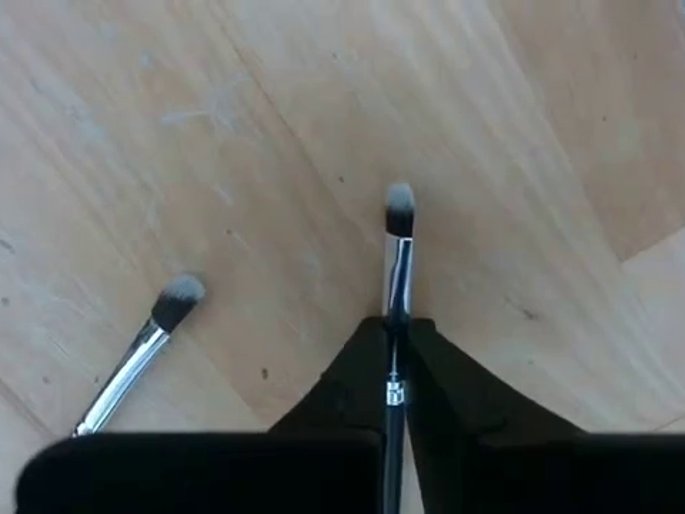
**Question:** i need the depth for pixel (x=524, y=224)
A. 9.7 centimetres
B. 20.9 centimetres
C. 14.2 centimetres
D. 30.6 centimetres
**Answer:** A. 9.7 centimetres

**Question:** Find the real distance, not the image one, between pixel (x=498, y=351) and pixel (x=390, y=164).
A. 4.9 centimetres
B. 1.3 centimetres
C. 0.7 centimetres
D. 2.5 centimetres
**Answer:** A. 4.9 centimetres

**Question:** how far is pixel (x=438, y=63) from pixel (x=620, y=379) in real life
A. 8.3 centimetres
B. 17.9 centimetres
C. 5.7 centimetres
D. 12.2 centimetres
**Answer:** A. 8.3 centimetres

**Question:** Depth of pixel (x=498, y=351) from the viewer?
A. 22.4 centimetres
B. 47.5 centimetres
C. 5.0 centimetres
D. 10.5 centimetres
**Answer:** D. 10.5 centimetres

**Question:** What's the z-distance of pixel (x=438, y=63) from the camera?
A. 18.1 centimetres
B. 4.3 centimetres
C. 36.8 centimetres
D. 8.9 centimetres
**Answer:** D. 8.9 centimetres

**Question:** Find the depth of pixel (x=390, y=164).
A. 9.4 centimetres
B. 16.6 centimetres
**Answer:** A. 9.4 centimetres

